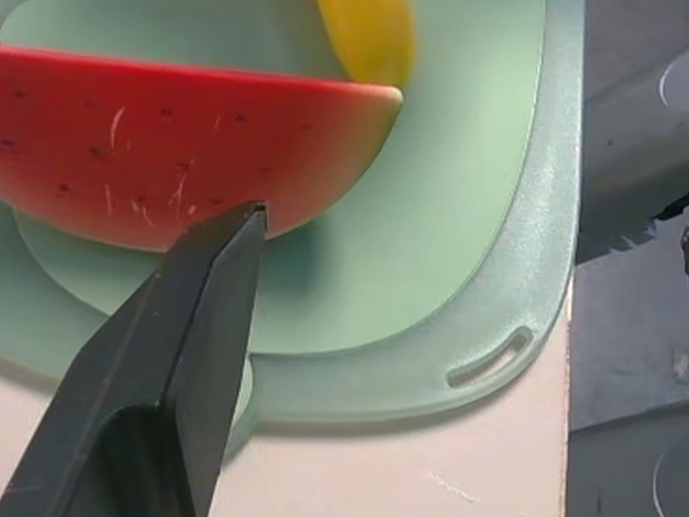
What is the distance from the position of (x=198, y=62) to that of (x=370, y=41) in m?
0.058

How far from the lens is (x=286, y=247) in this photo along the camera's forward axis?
0.674ft

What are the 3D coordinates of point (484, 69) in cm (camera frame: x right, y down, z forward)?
(4.6, -6.2, 23.5)

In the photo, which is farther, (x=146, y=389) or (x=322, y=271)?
(x=322, y=271)

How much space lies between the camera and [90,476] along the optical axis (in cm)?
7.7

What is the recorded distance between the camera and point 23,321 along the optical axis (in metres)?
0.198

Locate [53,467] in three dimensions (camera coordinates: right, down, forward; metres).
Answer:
(-0.028, 0.020, 0.076)

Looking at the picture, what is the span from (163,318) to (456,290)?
0.389 ft

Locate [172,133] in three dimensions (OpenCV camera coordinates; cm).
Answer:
(-3.9, -2.9, 16.9)

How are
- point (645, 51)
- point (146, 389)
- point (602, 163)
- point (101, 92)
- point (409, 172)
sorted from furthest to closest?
point (645, 51), point (602, 163), point (409, 172), point (101, 92), point (146, 389)

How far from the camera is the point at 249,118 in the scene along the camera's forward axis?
0.539ft

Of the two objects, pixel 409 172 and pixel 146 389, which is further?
pixel 409 172

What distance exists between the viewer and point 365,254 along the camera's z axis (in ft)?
0.672

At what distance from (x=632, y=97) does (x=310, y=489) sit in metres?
0.371

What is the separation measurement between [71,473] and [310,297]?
0.413ft

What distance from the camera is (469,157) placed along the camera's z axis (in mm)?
219

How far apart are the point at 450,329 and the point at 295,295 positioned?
0.042 meters

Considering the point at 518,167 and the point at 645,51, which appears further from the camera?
the point at 645,51

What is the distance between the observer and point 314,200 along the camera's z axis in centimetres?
17.9

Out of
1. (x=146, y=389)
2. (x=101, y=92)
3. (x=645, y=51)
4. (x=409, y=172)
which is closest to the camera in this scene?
(x=146, y=389)

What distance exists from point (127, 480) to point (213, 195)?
102 mm

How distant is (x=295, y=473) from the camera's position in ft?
0.602

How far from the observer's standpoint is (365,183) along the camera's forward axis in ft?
0.706
